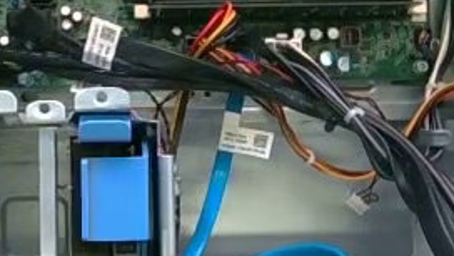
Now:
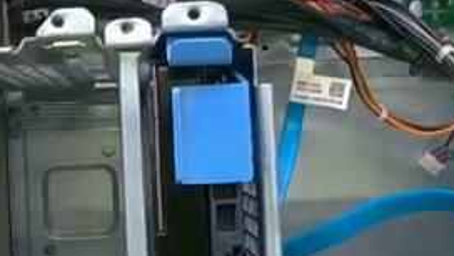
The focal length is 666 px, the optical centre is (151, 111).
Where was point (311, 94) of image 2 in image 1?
[237, 144]
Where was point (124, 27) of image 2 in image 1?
[42, 107]
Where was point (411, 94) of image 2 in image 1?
[342, 139]
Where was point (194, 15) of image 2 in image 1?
[101, 99]
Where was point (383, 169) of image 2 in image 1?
[316, 206]
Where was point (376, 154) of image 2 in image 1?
[307, 194]
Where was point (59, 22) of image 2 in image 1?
out of view
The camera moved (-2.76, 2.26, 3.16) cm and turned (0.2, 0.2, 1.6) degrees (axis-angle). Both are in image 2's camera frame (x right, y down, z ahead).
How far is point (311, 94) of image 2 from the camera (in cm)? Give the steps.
Same point in image 1: (237, 144)
Lens distortion: small
With the camera's turn undone = (237, 144) rotated by (-0.2, -0.2, -1.6) degrees = (236, 144)
Disparity in x = 236 - 311 = -75 px
Pixels from centre = 236 - 151 = 85 px
Depth = (focal length * move right - pixels from centre * move ahead) / disparity = (666 * (-2.76) - 85 * 3.16) / (-75) = (-1838.16 - 268.6) / (-75) = -2106.76 / (-75) = 28.1 cm
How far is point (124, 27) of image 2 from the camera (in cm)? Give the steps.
Same point in image 1: (42, 107)
Lens distortion: small
With the camera's turn undone = (42, 107) rotated by (-0.2, -0.2, -1.6) degrees = (40, 112)
Disparity in y = 112 - 27 = 85 px
Pixels from centre = 112 - 111 = 1 px
Depth = (focal length * move down - pixels from centre * move ahead) / disparity = (666 * 2.26 - 1 * 3.16) / 85 = (1505.16 - 3.16) / 85 = 1502 / 85 = 17.7 cm
